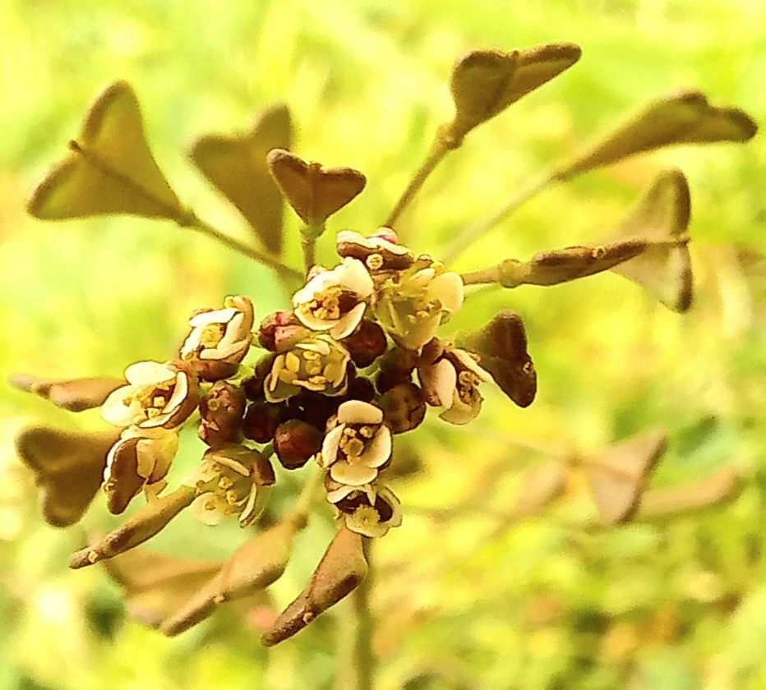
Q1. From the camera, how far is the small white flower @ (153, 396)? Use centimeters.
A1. About 6 cm.

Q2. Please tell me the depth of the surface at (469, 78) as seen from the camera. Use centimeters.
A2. About 6 cm.

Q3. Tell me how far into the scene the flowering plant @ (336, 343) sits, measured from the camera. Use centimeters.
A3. About 6 cm.

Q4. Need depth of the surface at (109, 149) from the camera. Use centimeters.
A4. About 6 cm.

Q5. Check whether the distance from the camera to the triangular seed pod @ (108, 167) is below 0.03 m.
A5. No.

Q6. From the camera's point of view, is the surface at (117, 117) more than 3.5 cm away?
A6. Yes.

